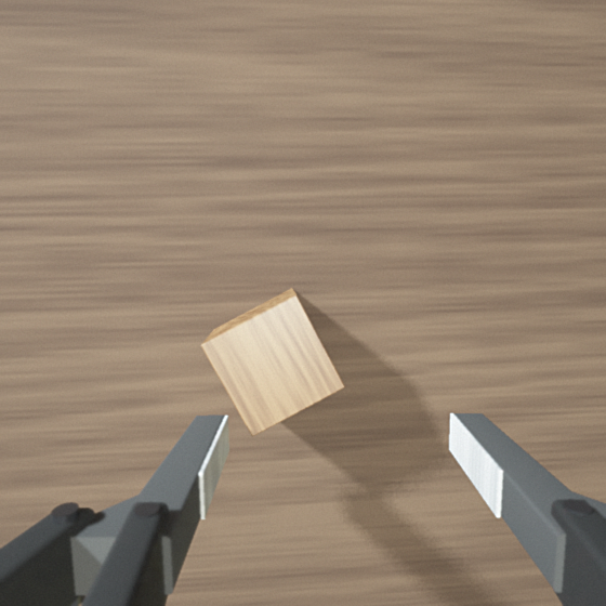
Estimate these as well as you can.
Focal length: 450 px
The end-effector-frame vertical offset from the gripper line to the cube near (272,361) comes out to 2.1 cm up.
The TCP must translate sideways to align with the cube near (272,361), by 2.0 cm to the left.
To line up with point (575,351), the gripper must shift right.
Depth aside, aligning with point (171,153) needs a move of 5.8 cm to the left and 8.9 cm up.
With respect to the fingers, point (361,247) is located on the right.
Ignoring sideways offset, point (575,351) is ahead of the fingertips along the tool axis by 4.5 cm.
